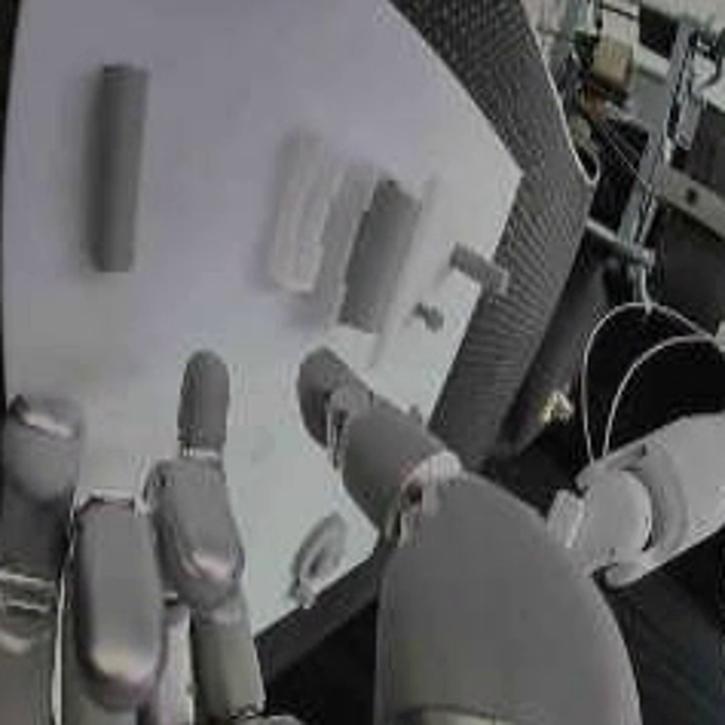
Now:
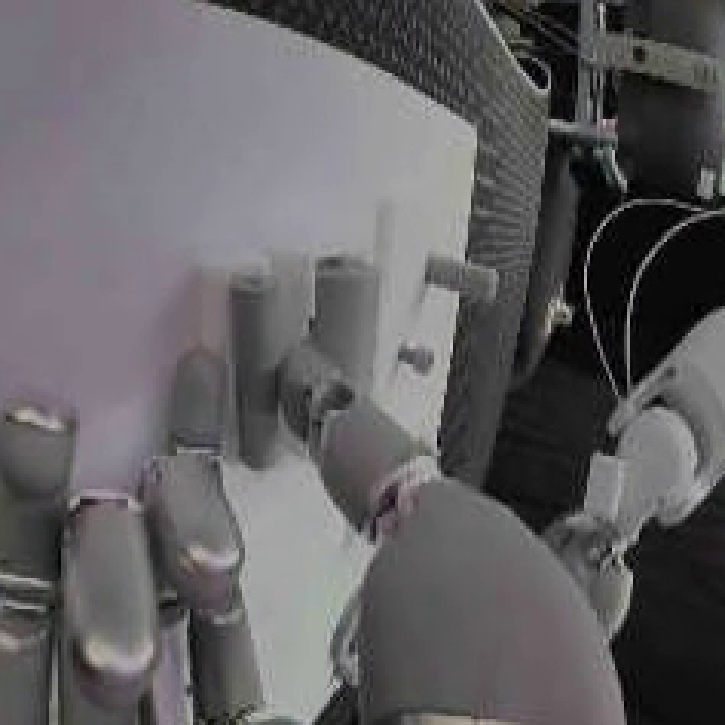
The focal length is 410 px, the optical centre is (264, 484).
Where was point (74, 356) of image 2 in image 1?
[206, 128]
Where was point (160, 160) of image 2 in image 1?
[297, 43]
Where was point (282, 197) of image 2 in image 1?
[364, 120]
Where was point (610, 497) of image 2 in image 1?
[568, 527]
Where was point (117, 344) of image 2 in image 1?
[234, 141]
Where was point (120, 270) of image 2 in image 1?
[252, 94]
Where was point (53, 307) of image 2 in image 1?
[205, 87]
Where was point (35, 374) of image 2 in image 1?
[178, 121]
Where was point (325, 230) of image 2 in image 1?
[386, 165]
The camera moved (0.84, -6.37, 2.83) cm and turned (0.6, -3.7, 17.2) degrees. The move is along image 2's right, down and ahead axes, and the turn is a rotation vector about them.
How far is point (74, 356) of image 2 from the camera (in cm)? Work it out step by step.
In image 1: (206, 128)
Lens distortion: too large to triangulate
Depth by eye ≈ 10.0 cm
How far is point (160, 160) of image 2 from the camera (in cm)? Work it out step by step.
In image 1: (297, 43)
Lens distortion: too large to triangulate
Depth by eye ≈ 9.8 cm
